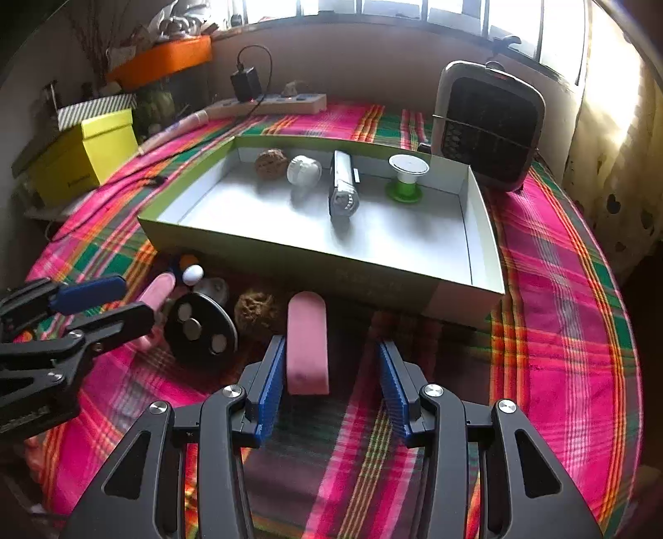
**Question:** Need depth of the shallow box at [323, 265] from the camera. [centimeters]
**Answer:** 12.6 centimeters.

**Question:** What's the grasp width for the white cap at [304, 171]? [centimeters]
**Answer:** The white cap at [304, 171]: about 3.0 centimeters.

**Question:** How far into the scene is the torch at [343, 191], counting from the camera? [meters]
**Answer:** Close to 0.171 meters.

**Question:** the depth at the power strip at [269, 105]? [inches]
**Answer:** Its depth is about 14.9 inches.

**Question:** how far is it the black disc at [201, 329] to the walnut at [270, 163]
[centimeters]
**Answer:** Somewhere around 16.3 centimeters.

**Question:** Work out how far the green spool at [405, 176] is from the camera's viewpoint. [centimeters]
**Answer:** 18.9 centimeters from the camera.

